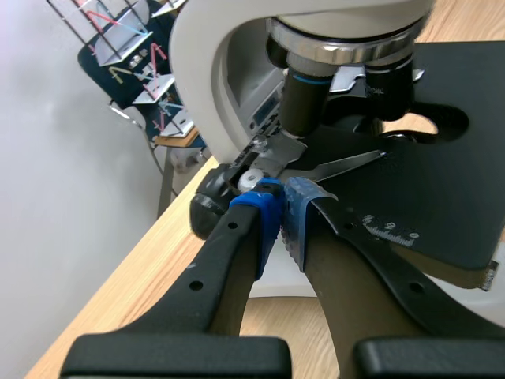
What gripper opening do I need for the objective lenses?
A. 10 millimeters B. 20 millimeters
Answer:
B.
Camera-to-silver stage clip range?
A. 97 millimeters B. 156 millimeters
Answer:
B.
What's the distance from my viewpoint to the objective lenses?
A. 71 millimeters B. 142 millimeters
Answer:
B.
